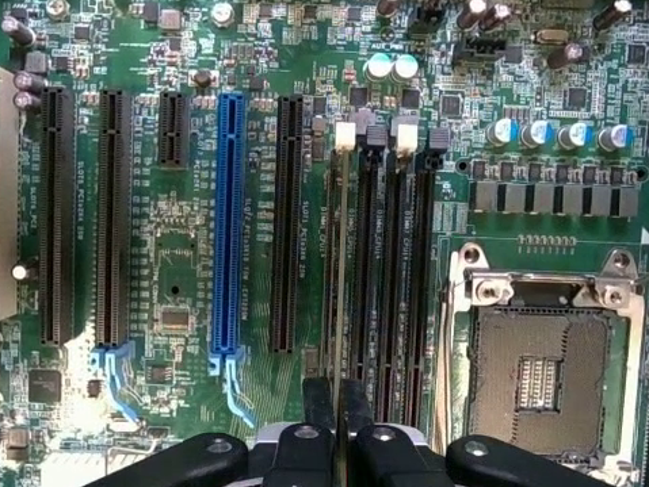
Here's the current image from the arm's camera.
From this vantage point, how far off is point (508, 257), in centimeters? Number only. 19.8
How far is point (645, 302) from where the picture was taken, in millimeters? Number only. 204
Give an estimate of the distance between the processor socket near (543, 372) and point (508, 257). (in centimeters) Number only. 4.5
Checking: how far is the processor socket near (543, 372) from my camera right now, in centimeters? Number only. 20.1
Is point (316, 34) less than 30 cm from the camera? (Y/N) Y.
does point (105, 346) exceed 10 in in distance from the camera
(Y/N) N.
